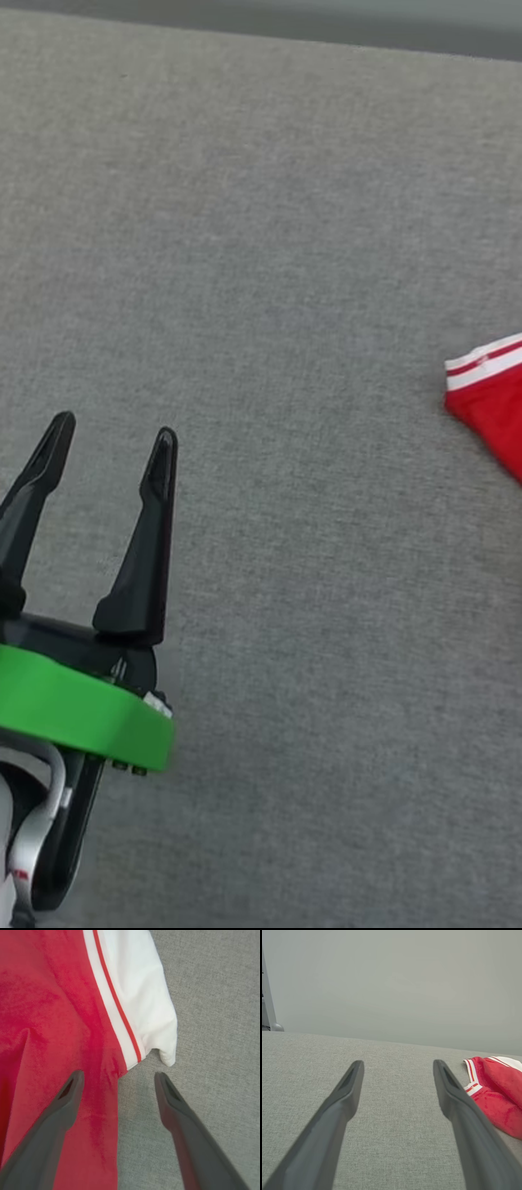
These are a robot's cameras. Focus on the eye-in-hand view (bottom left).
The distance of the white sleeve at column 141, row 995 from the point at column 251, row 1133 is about 15.4 cm.
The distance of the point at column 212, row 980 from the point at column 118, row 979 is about 8.8 cm.
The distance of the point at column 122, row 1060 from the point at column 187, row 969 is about 10.4 cm.
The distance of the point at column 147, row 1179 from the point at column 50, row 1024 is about 15.0 cm.
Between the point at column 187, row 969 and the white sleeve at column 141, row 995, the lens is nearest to the white sleeve at column 141, row 995.
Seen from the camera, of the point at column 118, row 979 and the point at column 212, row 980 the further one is the point at column 212, row 980.
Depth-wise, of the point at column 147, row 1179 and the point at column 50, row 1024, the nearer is the point at column 50, row 1024.
